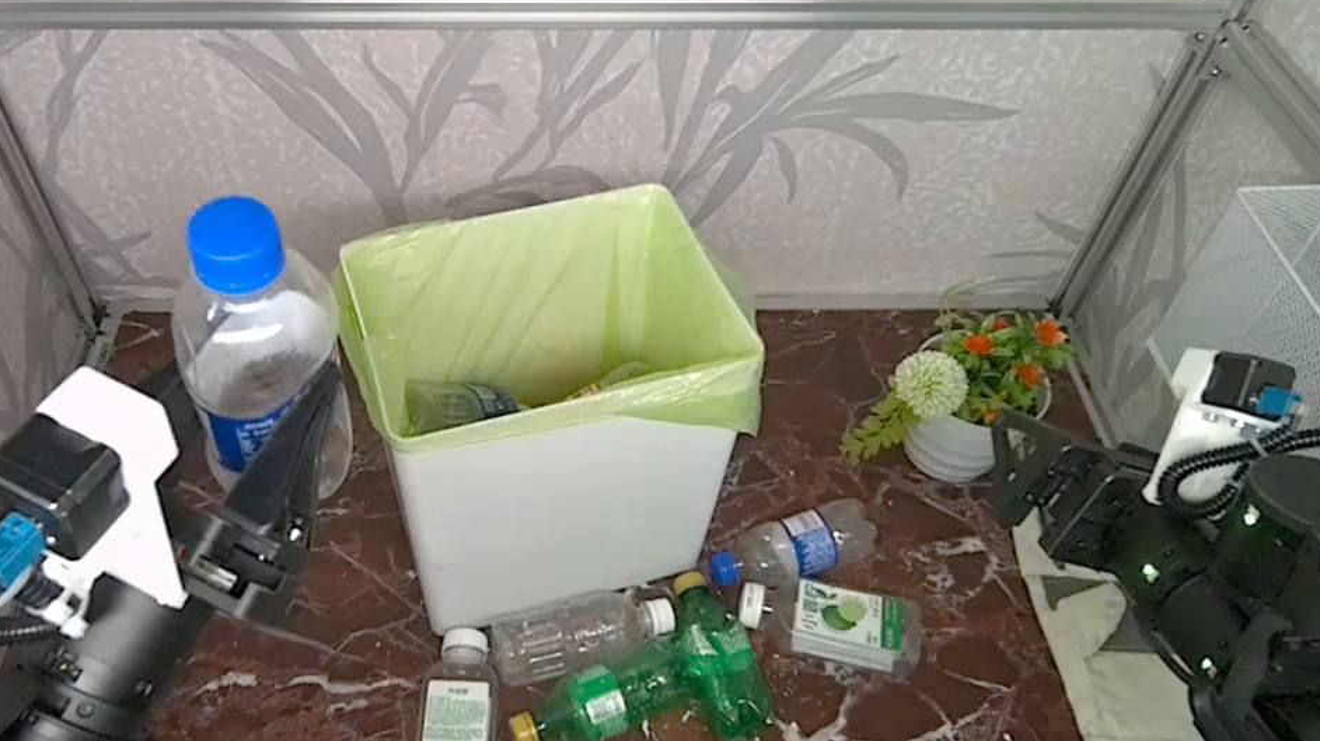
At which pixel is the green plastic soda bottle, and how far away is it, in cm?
(709, 677), 89.3 cm
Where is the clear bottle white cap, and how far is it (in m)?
(533, 650), 0.901 m
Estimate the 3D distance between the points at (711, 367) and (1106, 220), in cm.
68.5
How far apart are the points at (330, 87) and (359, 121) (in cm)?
5.0
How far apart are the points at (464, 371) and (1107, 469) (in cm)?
57.9
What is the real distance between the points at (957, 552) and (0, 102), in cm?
105.9
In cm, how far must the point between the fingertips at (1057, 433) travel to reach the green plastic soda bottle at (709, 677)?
36.1
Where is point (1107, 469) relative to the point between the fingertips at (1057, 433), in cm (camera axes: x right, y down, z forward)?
-2.5, 1.7, -10.5
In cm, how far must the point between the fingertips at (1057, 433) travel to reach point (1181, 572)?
14.5
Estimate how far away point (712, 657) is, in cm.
90.8
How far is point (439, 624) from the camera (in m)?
0.94
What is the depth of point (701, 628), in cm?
93.8
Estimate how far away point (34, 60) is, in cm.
102.7
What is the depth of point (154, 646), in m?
0.37
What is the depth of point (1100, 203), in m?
1.17
